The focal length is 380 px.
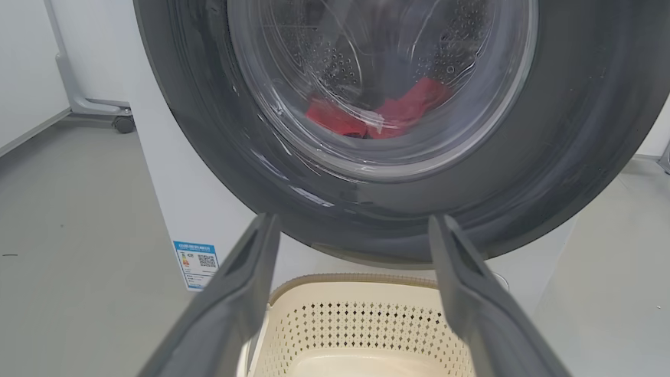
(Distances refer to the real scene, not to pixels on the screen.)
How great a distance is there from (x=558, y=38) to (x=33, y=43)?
1.281m

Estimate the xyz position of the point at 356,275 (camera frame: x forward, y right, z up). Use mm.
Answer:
(535, 31, -125)

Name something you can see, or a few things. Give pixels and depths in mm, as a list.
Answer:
- cream basket (361, 331): 572 mm

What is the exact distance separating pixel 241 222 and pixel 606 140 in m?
0.456

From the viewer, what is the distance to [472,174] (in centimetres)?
40.3

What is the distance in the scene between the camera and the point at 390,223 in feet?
1.386

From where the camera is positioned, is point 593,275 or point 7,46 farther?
point 7,46

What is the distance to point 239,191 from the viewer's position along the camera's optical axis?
462mm

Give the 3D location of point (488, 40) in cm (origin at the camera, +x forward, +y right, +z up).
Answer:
(40.3, 17.2, 16.5)

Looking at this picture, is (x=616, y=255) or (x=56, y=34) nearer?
(x=616, y=255)

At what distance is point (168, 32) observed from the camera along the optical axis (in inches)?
16.00

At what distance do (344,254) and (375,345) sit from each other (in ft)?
0.736

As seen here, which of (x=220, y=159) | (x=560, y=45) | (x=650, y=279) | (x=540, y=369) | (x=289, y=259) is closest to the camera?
(x=540, y=369)

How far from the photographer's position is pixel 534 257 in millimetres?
523

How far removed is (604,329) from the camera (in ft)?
2.040

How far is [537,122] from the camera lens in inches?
14.54

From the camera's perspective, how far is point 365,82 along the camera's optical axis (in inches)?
20.03

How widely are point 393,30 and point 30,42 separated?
1.086 m
